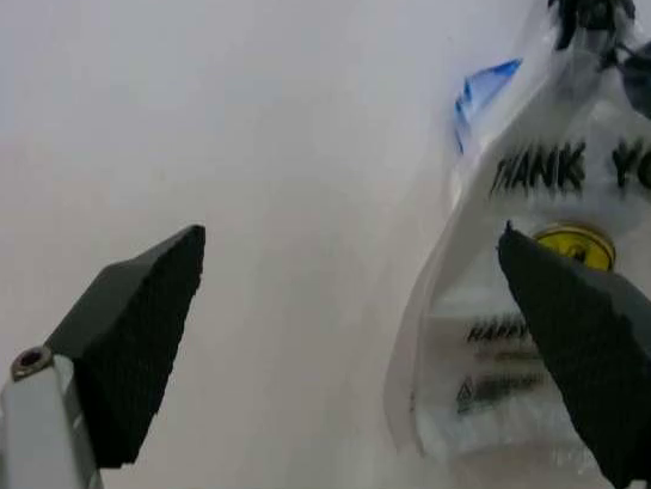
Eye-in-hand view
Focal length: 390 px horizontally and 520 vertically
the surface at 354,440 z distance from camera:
51.8 cm.
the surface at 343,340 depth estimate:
48.8 cm.
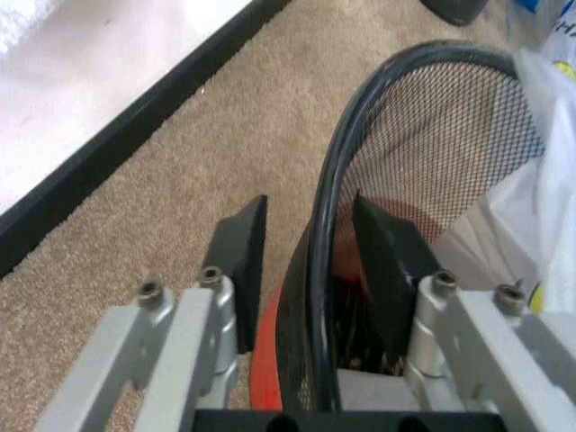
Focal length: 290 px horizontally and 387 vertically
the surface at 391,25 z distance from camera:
60.0 cm.
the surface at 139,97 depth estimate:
32.6 cm.
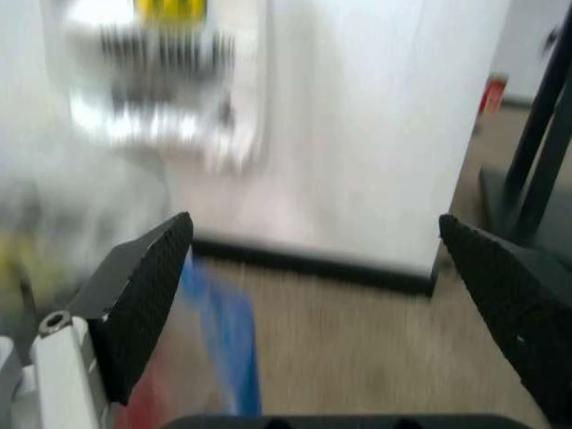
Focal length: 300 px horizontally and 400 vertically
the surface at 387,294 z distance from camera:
59.5 cm.
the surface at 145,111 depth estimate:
48.6 cm.
